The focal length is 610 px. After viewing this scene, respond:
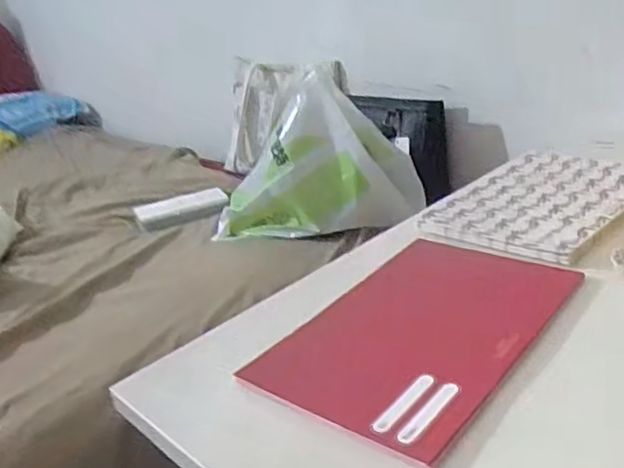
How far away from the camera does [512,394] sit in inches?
16.10

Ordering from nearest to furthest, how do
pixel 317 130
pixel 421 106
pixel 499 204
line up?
pixel 499 204, pixel 317 130, pixel 421 106

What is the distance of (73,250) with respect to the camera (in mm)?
1078

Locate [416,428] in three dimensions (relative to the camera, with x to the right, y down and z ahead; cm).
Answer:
(6.7, 12.5, 39.0)

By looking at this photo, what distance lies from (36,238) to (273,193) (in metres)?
0.416

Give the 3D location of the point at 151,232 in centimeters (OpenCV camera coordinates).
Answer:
(-28.1, -0.3, 110.4)

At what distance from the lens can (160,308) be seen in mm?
791

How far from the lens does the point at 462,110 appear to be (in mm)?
1055

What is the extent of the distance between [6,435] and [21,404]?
0.043m

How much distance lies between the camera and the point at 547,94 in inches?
37.75

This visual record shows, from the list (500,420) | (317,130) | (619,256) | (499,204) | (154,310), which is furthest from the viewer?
(317,130)

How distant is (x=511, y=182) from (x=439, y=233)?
0.523ft

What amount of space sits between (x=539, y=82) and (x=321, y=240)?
434 mm

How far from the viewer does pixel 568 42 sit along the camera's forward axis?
0.924m

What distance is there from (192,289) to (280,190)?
20.0 cm

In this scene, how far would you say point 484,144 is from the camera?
1.040 meters

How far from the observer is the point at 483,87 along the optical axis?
1.036 m

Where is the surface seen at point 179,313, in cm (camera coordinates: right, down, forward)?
(-16.5, 9.9, 78.5)

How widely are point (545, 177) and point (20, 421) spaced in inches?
25.39

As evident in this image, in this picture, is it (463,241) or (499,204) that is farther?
(499,204)

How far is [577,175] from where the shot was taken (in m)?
0.719

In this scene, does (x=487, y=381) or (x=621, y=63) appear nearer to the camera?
(x=487, y=381)

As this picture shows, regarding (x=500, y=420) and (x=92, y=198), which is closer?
(x=500, y=420)
